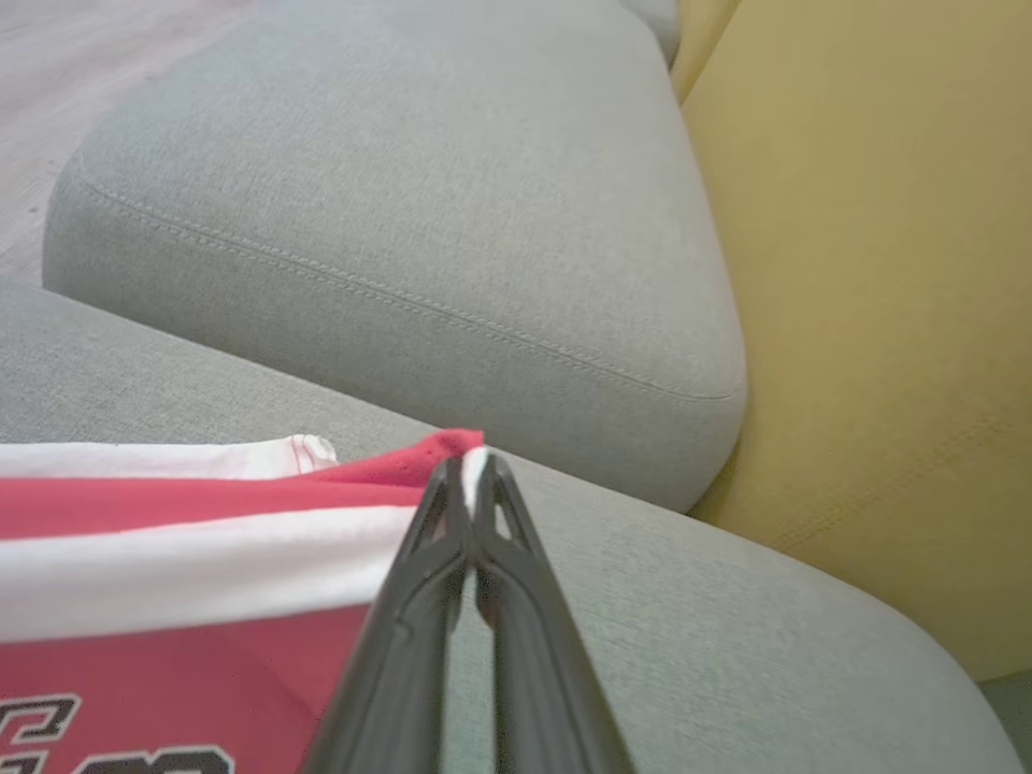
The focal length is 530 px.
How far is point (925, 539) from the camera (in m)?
0.347
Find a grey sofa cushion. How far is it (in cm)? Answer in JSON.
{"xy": [390, 205], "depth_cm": 38.9}
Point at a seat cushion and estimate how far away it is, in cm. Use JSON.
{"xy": [768, 673], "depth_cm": 23.3}
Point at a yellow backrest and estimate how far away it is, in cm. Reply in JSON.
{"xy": [920, 132], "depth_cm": 37.9}
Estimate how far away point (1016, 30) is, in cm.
33.0
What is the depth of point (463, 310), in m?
0.374
